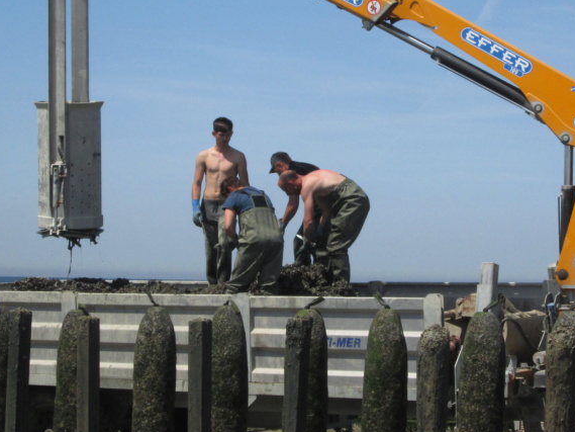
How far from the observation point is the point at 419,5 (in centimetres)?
1168

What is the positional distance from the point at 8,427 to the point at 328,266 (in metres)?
4.65

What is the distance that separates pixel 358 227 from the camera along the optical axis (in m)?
11.7

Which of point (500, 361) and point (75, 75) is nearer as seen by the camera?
point (500, 361)

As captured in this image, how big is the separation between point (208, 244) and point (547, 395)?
6.09 meters

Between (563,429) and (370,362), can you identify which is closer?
(563,429)

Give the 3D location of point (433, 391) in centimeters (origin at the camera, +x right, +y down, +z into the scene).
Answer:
(90, 108, 690)

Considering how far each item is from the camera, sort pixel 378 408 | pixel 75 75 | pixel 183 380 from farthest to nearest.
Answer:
1. pixel 75 75
2. pixel 183 380
3. pixel 378 408

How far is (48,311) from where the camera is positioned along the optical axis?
34.4 feet

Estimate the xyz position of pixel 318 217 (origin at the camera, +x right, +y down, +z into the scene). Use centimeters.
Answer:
(34, 1, 1191)

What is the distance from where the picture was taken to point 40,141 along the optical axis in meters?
12.3

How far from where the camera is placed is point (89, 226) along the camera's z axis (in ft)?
40.2

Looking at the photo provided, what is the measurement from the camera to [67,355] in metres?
8.76

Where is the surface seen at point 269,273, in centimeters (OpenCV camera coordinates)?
(-17, 53, 1027)

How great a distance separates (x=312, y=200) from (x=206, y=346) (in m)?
4.76

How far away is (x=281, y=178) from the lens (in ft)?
39.6

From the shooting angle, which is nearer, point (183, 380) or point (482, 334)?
point (482, 334)

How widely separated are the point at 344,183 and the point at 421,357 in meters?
5.01

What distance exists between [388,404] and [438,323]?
3.88 ft

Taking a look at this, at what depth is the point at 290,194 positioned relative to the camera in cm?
1219

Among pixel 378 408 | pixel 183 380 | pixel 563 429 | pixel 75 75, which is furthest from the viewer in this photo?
pixel 75 75

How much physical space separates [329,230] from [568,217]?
8.29 ft

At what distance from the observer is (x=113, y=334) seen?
10.1 metres
